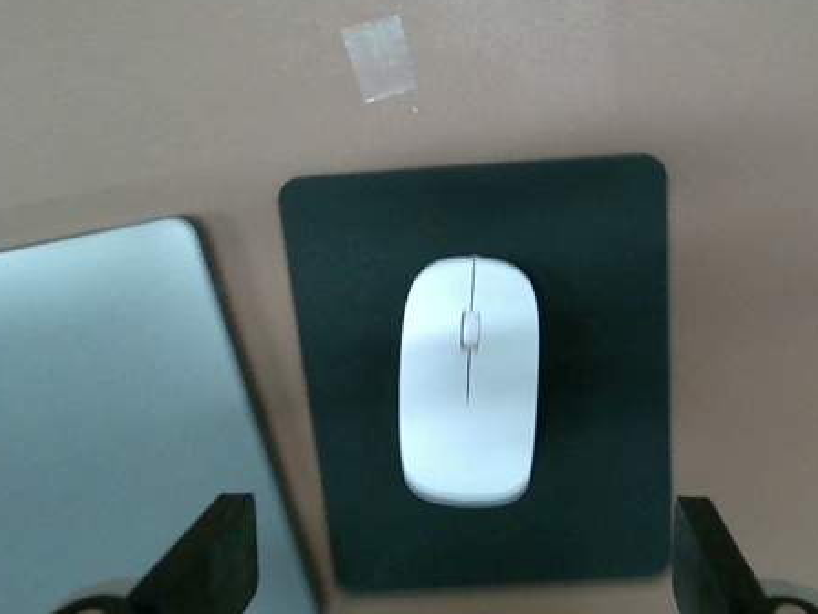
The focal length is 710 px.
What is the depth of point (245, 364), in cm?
31.5
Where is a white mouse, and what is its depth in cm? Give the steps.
Location: (471, 309)
Endpoints: (469, 256), (469, 505)
Size in the image = 505 − 256 = 249 px
Actual size ≈ 11.2 cm
Depth = focal length × actual size ÷ size in the image = 710 × 11.2 ÷ 249 = 31.9 cm
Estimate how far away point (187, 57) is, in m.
0.283
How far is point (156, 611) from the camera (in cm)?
11.4
